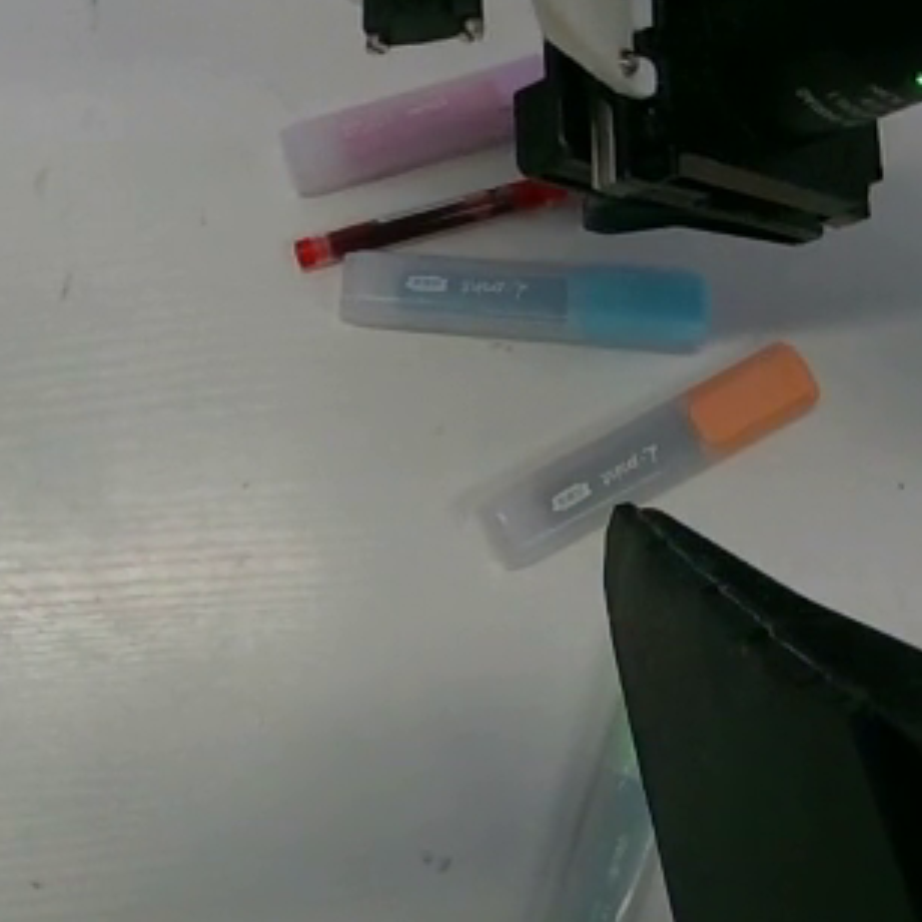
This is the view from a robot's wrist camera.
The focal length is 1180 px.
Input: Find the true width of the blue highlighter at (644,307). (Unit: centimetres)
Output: approximately 2.4 centimetres
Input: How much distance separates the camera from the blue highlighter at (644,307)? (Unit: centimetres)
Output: approximately 37.2 centimetres
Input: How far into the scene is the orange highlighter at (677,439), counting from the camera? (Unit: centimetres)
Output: approximately 36.7 centimetres
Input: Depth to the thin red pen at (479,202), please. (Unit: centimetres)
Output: approximately 38.9 centimetres
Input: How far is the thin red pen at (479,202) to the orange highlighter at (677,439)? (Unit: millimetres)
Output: approximately 100 millimetres
